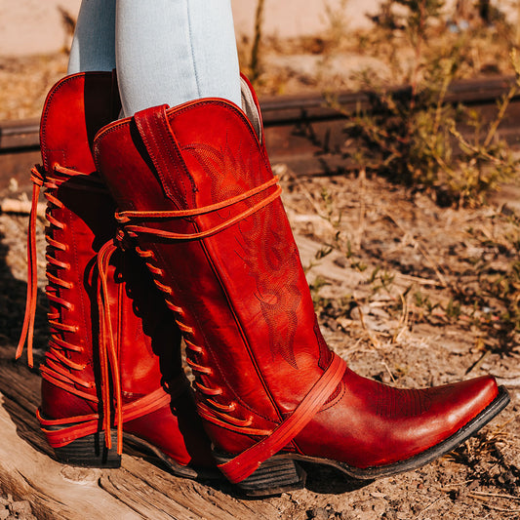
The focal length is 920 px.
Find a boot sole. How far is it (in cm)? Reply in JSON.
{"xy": [293, 474], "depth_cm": 92.5}
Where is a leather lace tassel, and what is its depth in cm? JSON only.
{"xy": [31, 271], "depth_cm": 100.2}
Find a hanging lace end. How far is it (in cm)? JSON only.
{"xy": [107, 350], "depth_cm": 96.2}
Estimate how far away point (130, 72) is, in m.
0.838
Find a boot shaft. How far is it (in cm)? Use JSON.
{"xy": [226, 263], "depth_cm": 86.6}
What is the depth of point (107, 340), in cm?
94.7
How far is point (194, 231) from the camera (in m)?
0.853
